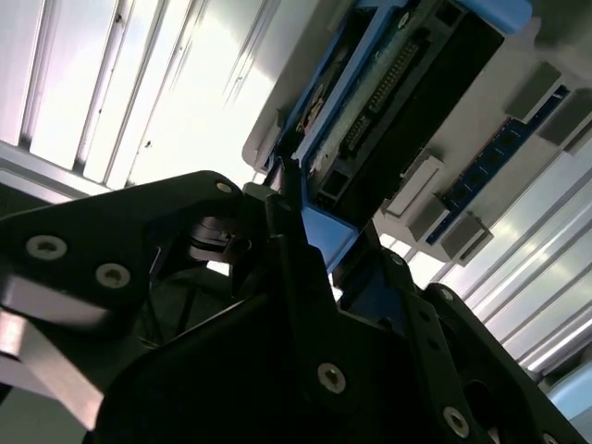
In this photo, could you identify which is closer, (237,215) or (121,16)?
(237,215)

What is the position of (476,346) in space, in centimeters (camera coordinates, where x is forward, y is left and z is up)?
(10.1, -5.1, -3.5)

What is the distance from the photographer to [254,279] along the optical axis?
9.4cm

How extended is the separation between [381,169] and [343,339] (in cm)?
5.7

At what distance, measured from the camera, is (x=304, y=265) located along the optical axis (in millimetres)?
88

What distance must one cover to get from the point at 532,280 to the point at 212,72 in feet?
1.10

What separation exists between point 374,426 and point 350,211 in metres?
0.07

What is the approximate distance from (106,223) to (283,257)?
0.128 feet

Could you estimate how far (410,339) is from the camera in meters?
0.09

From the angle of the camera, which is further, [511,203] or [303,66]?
[511,203]

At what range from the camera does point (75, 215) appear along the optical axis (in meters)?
0.07

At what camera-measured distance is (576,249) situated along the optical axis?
327 millimetres

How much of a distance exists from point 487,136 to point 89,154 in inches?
11.65

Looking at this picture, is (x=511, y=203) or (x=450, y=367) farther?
(x=511, y=203)

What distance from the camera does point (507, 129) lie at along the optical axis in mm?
255

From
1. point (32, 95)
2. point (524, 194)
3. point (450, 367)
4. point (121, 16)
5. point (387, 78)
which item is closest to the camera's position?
point (450, 367)

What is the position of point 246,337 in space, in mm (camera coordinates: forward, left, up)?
(74, 10, -23)

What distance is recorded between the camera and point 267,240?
9.6cm

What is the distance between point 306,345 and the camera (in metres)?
0.07

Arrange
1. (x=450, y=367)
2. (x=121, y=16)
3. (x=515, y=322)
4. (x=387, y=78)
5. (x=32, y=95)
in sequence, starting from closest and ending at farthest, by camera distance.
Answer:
(x=450, y=367), (x=387, y=78), (x=121, y=16), (x=32, y=95), (x=515, y=322)

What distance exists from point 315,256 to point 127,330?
0.05 meters

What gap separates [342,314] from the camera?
0.09 meters

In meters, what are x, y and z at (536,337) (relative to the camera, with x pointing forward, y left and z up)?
(0.383, -0.256, -0.123)
